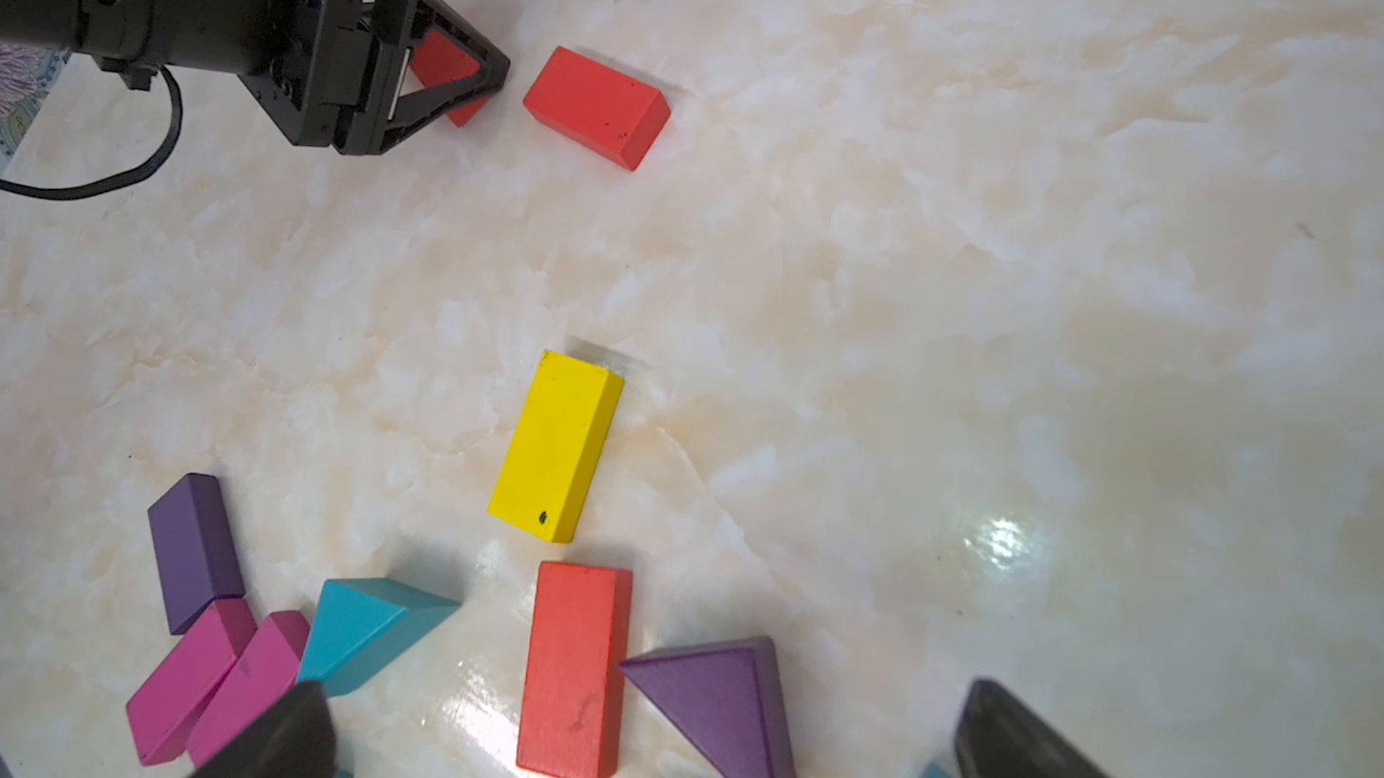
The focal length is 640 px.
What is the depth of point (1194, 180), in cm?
19.3
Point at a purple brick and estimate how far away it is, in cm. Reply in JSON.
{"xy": [196, 554], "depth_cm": 28.4}
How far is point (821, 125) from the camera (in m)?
0.24
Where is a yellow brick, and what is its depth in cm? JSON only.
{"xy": [559, 438], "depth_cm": 23.0}
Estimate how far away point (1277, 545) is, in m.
0.16
